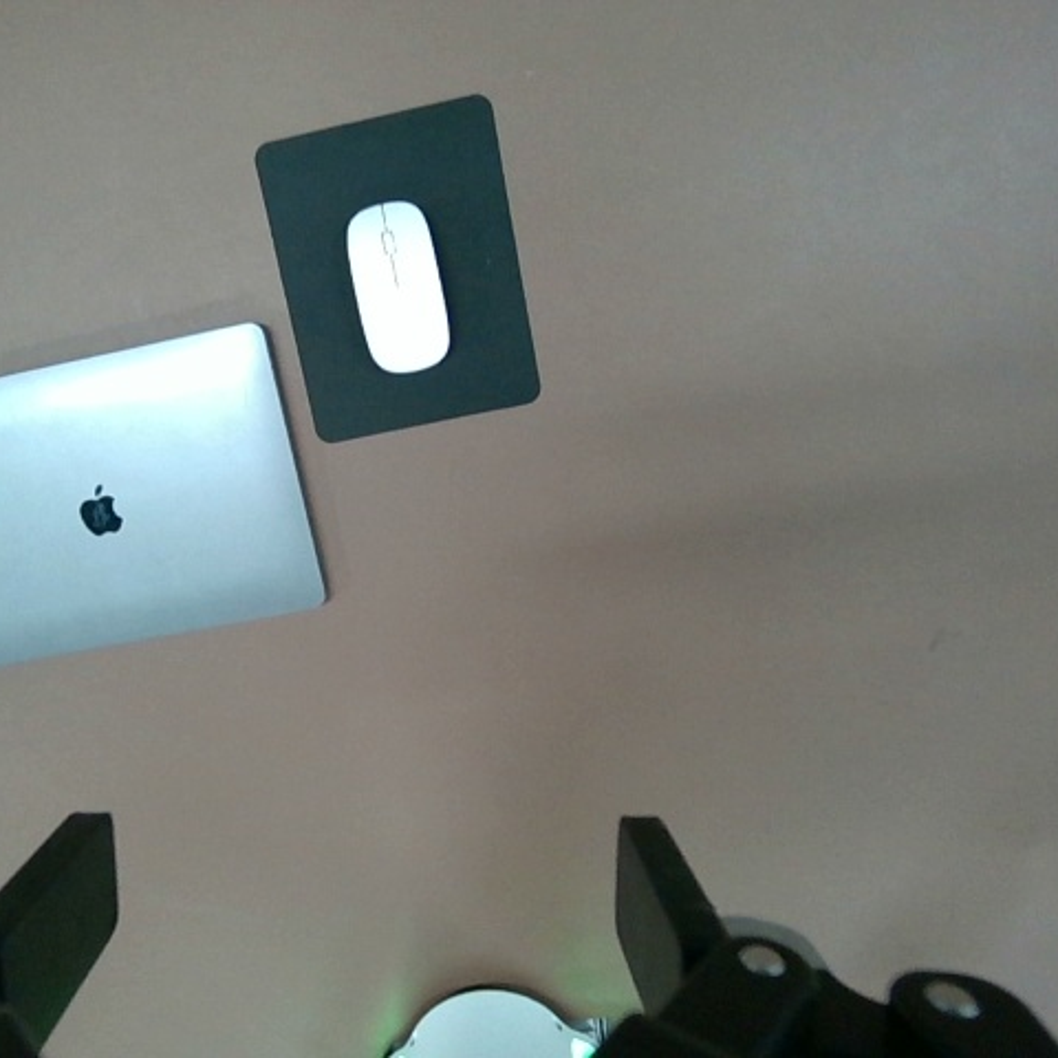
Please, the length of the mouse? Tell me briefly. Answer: close to 11.3 centimetres
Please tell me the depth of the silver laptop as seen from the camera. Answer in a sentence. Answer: It's 62.9 centimetres away.
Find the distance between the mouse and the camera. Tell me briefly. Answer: About 57.9 centimetres from the camera.
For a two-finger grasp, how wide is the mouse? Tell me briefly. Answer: Probably around 5.8 centimetres.
